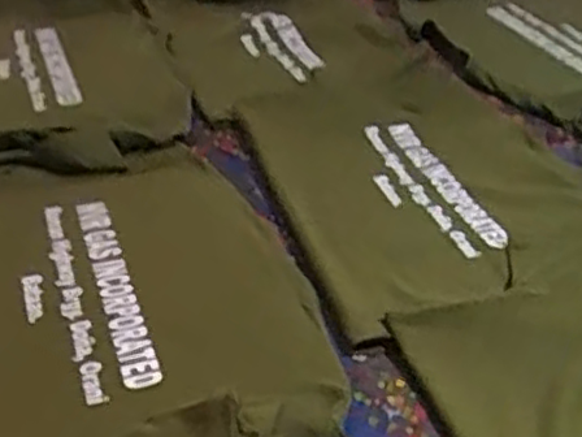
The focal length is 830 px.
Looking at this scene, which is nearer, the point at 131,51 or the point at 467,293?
the point at 467,293

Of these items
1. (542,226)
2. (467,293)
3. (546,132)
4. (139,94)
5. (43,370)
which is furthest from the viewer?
(139,94)

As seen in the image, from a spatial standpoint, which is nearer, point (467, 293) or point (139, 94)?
point (467, 293)

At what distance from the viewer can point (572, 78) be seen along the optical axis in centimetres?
113.1

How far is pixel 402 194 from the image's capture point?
3.035ft

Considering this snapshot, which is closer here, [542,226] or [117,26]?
[542,226]

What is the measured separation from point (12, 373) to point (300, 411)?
9.08 inches

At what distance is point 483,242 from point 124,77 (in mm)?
571

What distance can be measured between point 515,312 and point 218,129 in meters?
0.448

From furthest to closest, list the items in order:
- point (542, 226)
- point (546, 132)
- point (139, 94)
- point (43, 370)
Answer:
point (139, 94)
point (546, 132)
point (542, 226)
point (43, 370)

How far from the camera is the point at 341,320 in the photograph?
75.5 centimetres

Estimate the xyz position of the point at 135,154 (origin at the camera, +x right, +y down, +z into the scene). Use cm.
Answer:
(-17.0, -7.1, 91.7)

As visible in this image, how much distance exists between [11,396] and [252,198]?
14.70 inches

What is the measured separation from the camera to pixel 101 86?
1.126 m

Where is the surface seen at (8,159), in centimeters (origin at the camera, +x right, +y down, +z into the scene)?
(-30.5, -6.4, 90.7)

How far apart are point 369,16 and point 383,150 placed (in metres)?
0.401

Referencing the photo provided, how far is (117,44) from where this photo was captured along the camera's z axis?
1208 millimetres

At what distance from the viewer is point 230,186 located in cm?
88.8

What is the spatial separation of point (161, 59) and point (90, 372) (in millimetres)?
615

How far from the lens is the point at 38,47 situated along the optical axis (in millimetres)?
1167

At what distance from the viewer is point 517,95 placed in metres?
1.167

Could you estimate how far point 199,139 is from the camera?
1.030m

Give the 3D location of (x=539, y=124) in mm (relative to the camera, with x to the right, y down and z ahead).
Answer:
(316, -120, 1045)
